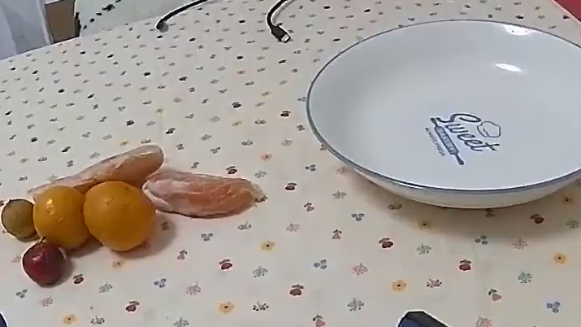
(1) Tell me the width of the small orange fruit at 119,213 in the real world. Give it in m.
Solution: 0.042 meters
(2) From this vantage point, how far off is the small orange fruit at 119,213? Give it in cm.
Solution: 34.7 centimeters
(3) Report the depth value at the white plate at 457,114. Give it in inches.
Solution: 15.2 inches
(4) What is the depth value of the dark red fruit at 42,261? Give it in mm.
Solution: 350 millimeters
